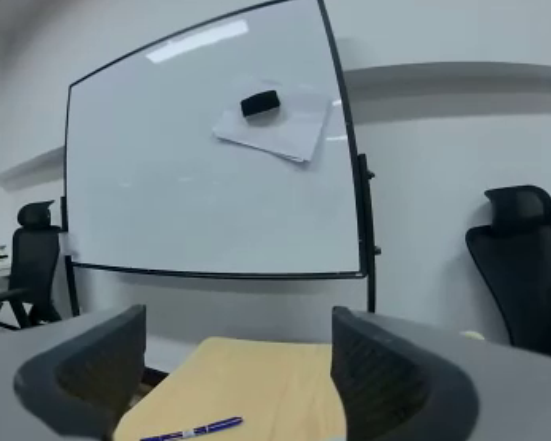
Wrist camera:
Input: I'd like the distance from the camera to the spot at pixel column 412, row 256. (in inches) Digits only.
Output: 35.1
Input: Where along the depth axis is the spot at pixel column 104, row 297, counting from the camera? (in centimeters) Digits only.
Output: 116.5
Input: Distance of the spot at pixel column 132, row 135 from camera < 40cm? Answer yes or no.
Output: No.
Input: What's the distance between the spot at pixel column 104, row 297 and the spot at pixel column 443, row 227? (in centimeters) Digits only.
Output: 171.5
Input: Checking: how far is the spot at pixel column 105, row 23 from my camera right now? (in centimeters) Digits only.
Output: 89.4
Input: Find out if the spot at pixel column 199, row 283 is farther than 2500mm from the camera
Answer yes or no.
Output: No.
